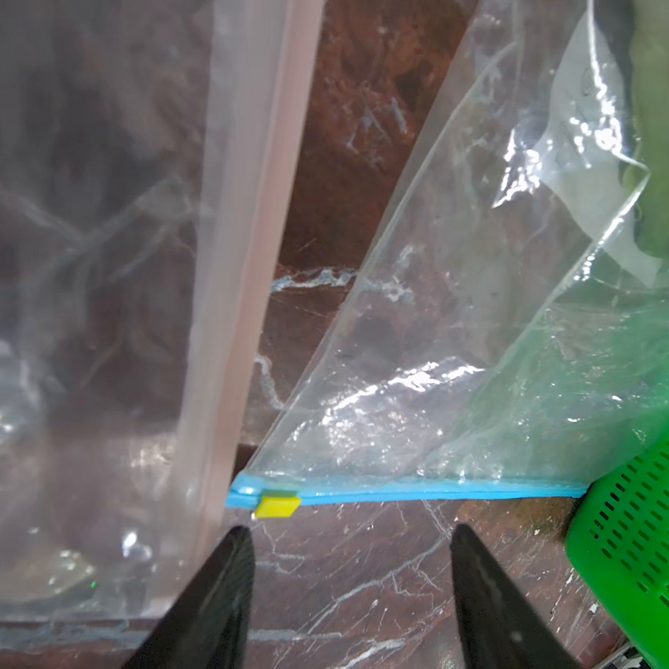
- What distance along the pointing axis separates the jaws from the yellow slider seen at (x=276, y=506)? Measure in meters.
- approximately 0.026 meters
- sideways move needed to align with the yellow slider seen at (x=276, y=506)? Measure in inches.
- 1.0 inches left
